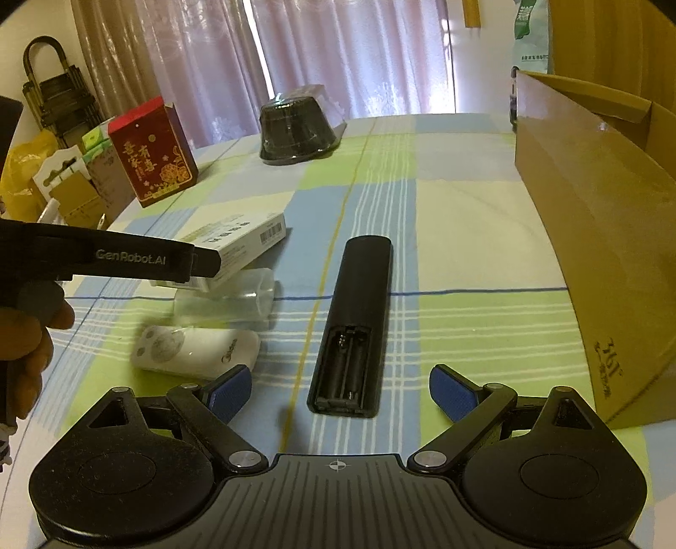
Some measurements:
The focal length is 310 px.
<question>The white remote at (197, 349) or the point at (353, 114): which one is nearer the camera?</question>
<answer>the white remote at (197, 349)</answer>
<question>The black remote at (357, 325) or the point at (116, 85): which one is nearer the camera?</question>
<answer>the black remote at (357, 325)</answer>
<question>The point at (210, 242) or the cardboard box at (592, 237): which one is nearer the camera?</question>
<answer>the cardboard box at (592, 237)</answer>
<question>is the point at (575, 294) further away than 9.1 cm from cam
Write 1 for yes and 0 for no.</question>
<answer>1</answer>
